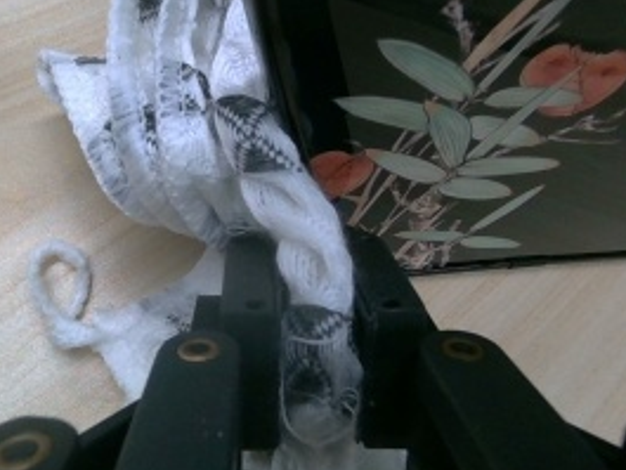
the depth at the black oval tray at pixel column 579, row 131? The range from the camera to the black oval tray at pixel column 579, row 131 is 4.5 in.
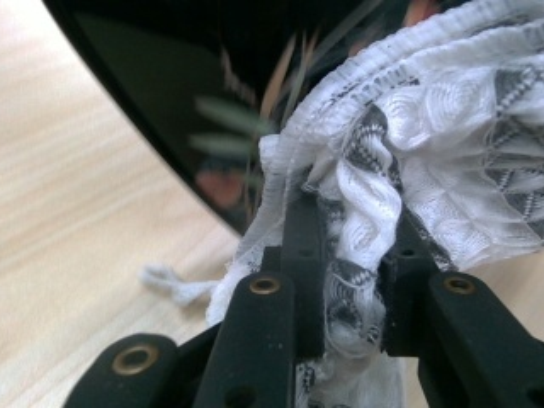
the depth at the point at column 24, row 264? The range from the camera to the point at column 24, row 264 is 5.5 in.
